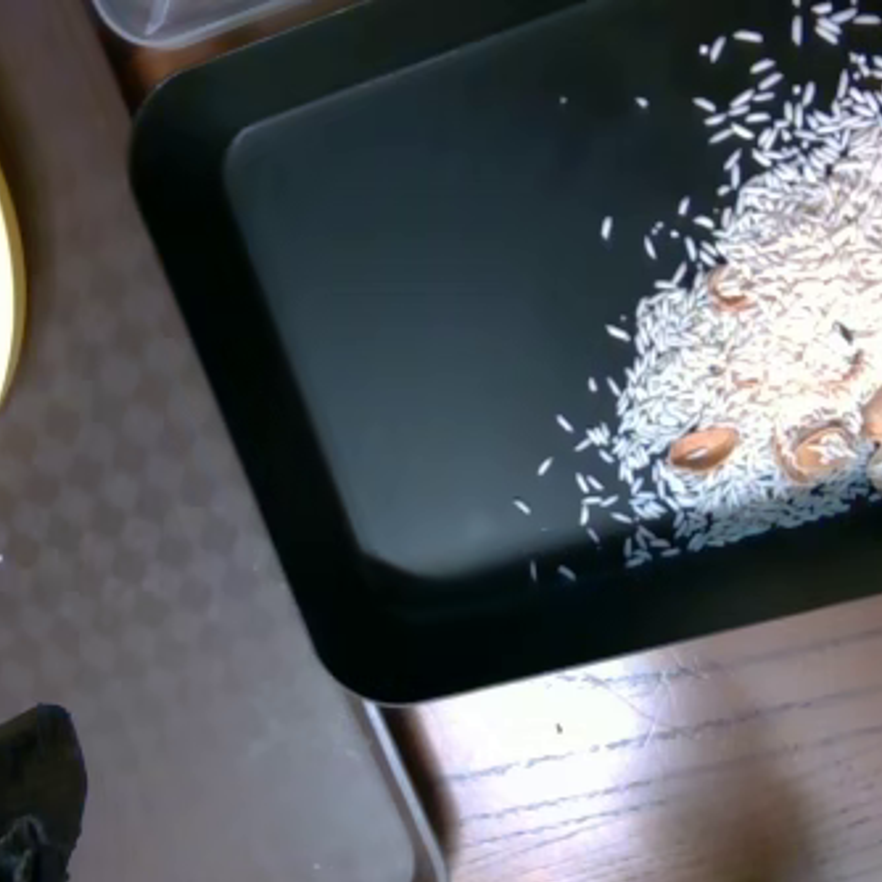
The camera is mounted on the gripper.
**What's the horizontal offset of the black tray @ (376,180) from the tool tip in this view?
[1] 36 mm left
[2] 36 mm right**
[1] 36 mm left

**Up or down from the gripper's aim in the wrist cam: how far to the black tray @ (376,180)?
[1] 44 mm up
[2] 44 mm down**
[1] 44 mm up

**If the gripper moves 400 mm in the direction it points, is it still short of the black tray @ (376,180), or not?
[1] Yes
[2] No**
[2] No

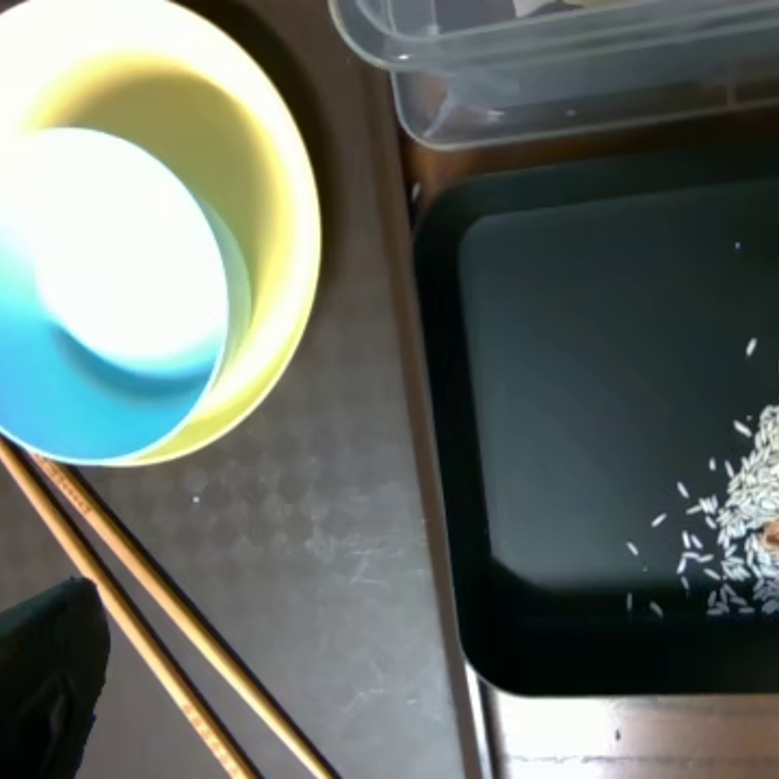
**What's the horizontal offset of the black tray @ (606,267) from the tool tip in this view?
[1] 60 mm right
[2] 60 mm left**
[1] 60 mm right

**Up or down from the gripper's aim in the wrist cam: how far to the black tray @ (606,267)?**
2 mm up

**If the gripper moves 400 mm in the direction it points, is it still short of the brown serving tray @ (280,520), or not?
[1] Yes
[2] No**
[2] No

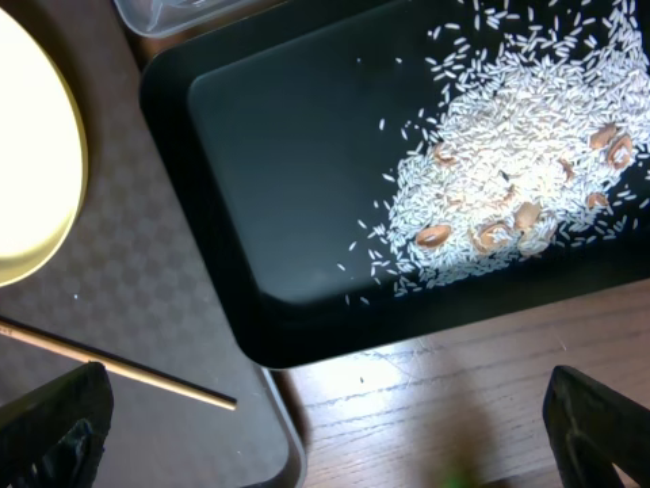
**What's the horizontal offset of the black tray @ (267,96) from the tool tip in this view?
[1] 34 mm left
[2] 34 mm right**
[1] 34 mm left

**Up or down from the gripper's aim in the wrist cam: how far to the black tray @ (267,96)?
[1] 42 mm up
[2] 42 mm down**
[1] 42 mm up

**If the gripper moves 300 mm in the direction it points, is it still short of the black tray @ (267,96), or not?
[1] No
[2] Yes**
[1] No

